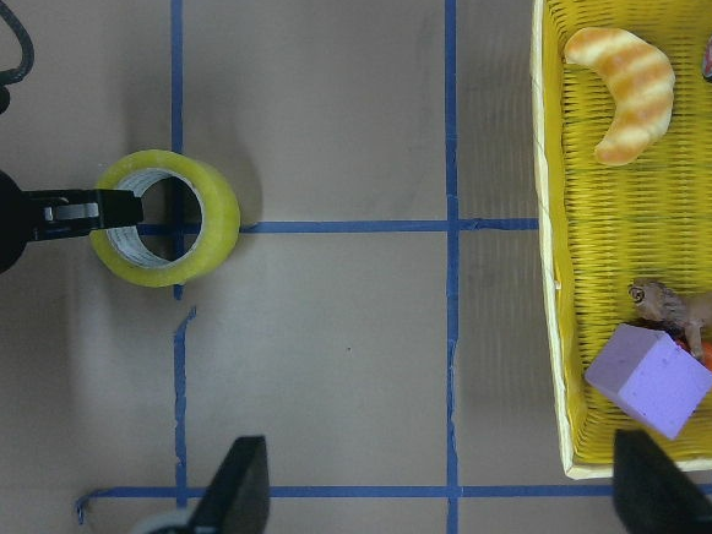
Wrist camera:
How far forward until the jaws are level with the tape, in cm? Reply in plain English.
29.8 cm forward.

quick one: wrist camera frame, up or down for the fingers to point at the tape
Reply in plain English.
Go up.

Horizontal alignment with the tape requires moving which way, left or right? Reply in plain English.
Easy: left.

